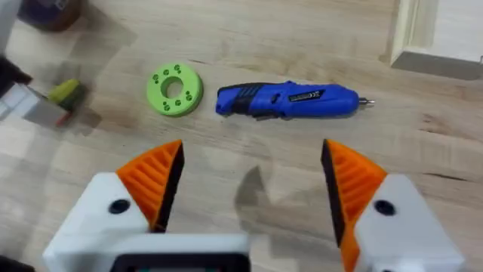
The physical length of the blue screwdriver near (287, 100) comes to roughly 203 mm.
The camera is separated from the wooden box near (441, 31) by 370 mm.
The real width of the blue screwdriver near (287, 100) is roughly 50 mm.
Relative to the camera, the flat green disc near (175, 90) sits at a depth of 457 mm.
